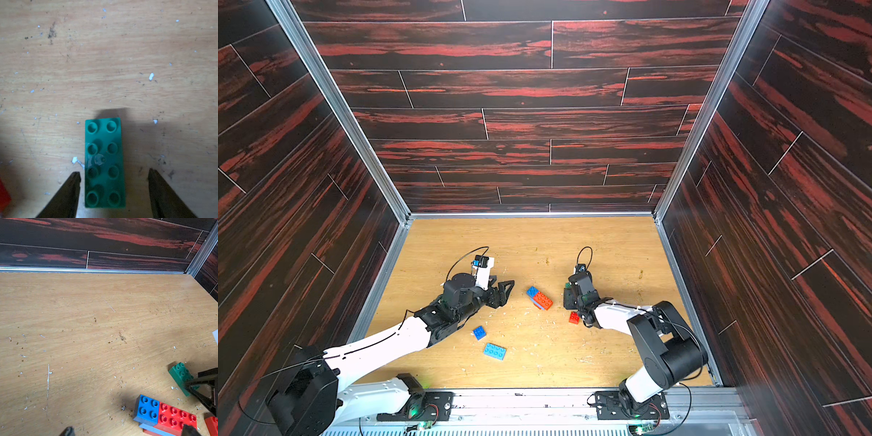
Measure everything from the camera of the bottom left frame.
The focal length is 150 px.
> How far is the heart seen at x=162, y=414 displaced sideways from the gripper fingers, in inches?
Right 2.1 inches.
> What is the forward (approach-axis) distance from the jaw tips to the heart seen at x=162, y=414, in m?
0.097 meters.
